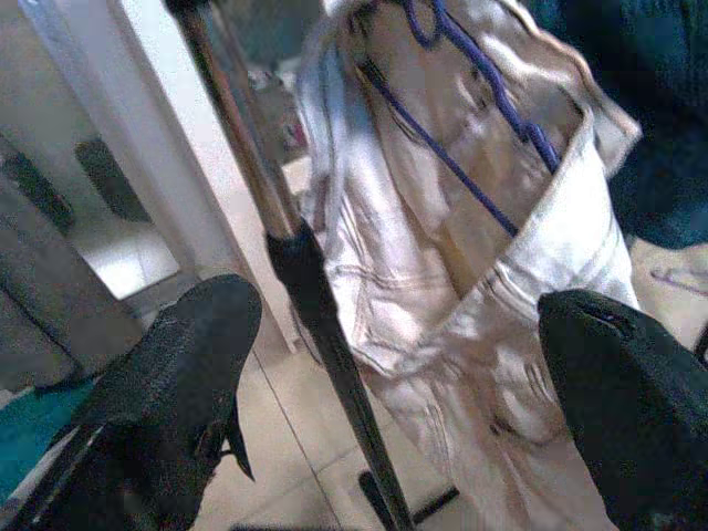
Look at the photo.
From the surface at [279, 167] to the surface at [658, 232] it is 467 mm.
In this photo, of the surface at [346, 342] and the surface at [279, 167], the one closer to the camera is the surface at [279, 167].
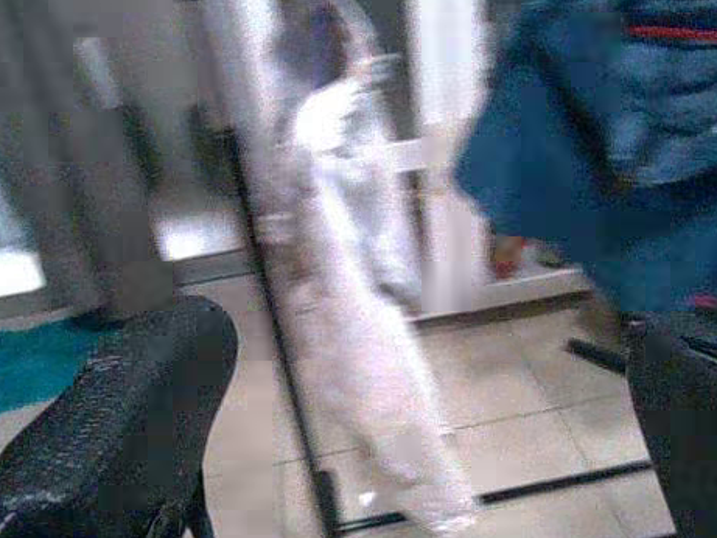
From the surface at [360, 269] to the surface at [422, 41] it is 700 mm.
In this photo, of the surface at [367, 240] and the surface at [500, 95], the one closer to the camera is the surface at [367, 240].
